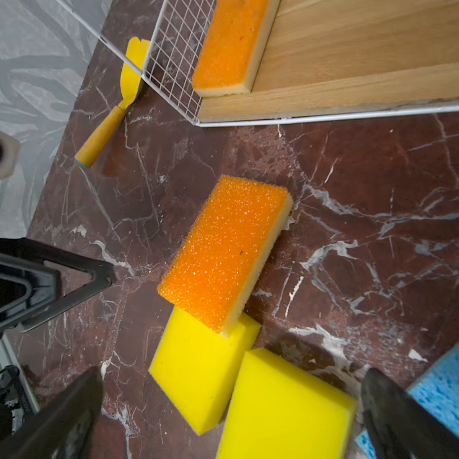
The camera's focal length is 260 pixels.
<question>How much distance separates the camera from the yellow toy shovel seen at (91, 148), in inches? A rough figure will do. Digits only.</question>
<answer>16</answer>
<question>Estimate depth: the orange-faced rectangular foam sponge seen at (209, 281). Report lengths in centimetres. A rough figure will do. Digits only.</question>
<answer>20</answer>
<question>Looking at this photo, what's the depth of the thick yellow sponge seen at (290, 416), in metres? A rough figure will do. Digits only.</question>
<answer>0.15</answer>
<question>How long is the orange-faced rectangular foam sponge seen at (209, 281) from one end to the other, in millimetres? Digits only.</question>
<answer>111</answer>
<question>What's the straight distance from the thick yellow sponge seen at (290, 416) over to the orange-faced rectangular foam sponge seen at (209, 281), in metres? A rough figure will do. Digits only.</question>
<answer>0.10</answer>
